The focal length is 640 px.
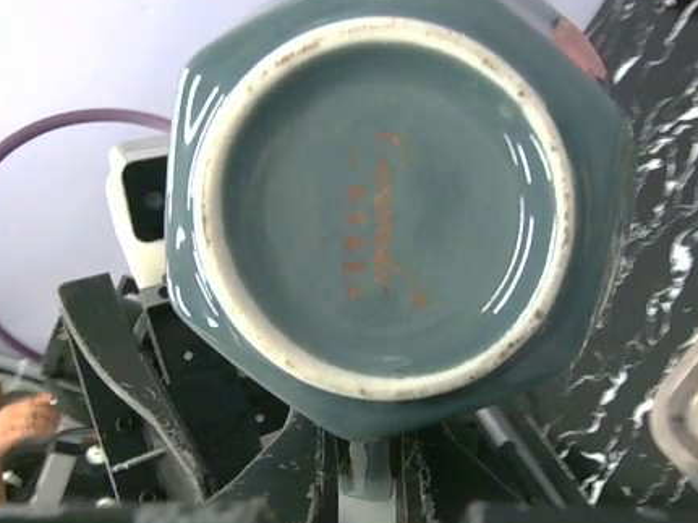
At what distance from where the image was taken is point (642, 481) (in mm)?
401

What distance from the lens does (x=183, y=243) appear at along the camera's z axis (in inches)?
3.07

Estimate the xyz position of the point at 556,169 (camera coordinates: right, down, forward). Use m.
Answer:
(0.023, -0.010, 0.071)

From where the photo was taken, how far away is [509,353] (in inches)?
2.85

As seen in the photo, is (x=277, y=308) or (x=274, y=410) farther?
(x=274, y=410)

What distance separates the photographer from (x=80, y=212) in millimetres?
713

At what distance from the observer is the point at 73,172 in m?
0.696

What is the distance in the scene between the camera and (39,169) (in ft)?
2.267

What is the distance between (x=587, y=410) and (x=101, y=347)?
366mm

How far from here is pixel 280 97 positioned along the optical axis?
7.1 centimetres

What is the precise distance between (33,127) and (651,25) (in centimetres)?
62.0

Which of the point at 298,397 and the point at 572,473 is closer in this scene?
the point at 298,397

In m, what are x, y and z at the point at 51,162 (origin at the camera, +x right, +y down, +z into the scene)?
(-0.313, -0.103, 0.690)

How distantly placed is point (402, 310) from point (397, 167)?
0.65 inches

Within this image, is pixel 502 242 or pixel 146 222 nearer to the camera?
pixel 502 242

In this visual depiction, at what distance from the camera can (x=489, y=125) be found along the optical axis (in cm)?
7.1
